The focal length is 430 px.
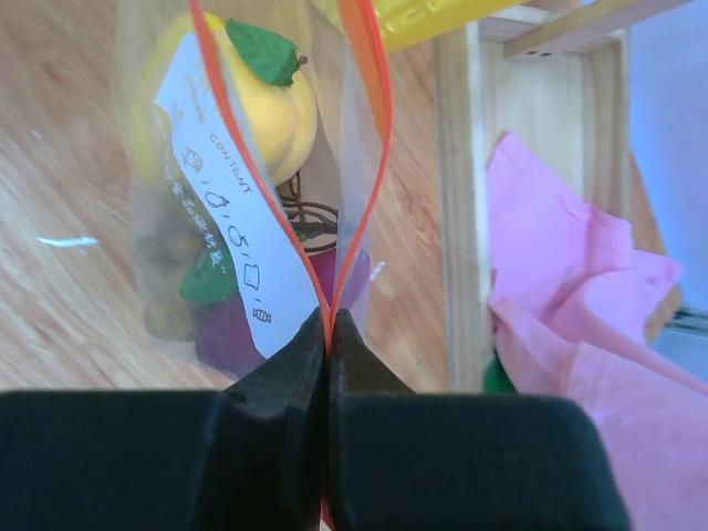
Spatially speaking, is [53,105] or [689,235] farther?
[689,235]

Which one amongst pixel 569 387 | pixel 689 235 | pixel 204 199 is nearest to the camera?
pixel 204 199

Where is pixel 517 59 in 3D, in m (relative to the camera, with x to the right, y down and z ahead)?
(0.177, -0.216, 0.453)

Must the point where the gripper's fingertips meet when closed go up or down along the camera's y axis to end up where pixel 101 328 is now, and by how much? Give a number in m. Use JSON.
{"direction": "down", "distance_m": 0.028}

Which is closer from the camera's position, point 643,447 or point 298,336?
point 298,336

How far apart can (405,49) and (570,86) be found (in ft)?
0.745

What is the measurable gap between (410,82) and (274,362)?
37.7 centimetres

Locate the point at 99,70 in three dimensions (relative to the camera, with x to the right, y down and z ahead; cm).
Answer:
(-17.5, -13.4, 29.5)

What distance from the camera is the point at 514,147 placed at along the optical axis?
1.521 ft

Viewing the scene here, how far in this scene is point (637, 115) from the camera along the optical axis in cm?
56.1

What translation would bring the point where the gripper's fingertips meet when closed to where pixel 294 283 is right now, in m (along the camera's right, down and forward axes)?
(-0.014, -0.012, 0.006)

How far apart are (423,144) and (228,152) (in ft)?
0.988

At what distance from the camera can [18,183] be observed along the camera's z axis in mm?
280

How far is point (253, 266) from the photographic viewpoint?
16.3cm

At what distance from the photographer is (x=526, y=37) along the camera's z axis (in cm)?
42.6

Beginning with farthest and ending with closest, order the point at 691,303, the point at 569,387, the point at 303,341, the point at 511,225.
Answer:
the point at 691,303 > the point at 511,225 > the point at 569,387 > the point at 303,341

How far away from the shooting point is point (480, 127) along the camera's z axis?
386 mm

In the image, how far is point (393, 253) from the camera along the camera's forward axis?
416 mm

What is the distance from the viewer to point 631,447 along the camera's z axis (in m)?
0.224

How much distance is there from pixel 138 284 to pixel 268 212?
21.0 centimetres

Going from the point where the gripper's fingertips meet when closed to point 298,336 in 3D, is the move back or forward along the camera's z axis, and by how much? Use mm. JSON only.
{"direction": "back", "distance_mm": 35}

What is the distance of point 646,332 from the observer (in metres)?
0.632

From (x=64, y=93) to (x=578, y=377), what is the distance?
380 mm

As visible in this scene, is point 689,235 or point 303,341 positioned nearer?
point 303,341

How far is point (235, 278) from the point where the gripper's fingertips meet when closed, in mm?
53

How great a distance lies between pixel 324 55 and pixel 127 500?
0.390 metres

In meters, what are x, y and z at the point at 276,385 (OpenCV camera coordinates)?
(-0.014, 0.023, 0.082)
